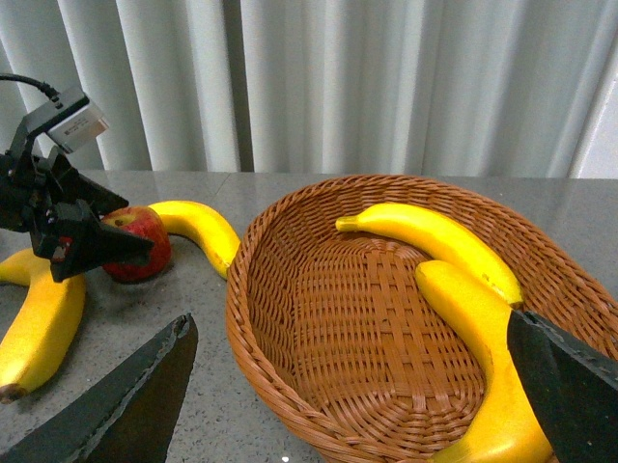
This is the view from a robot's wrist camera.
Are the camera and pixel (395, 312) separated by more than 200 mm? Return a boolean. True
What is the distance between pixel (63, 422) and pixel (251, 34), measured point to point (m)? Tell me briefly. Pixel (63, 422) and pixel (251, 34) sit about 0.56 m from each other.
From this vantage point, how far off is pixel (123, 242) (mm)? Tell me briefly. The distance from the camera to pixel (123, 242) is 314 mm.
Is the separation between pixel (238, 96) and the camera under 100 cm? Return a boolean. True
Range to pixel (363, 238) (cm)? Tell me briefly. Relative to the camera, pixel (363, 238) sits at a depth of 42 cm.
